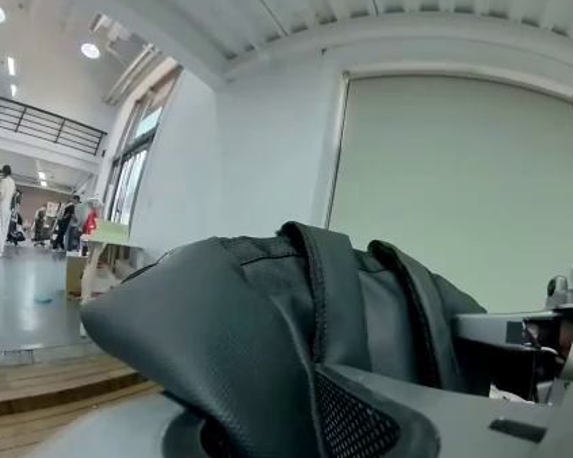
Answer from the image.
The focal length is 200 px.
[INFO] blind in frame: Yes
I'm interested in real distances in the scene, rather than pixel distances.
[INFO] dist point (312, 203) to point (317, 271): 1.00 meters
